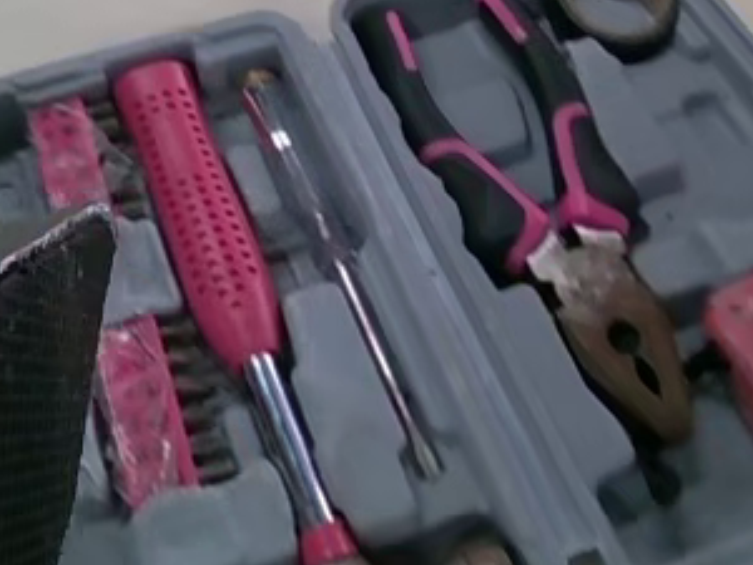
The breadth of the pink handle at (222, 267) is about 2.2 centimeters.
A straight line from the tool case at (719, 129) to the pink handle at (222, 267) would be 15.3 centimeters long.
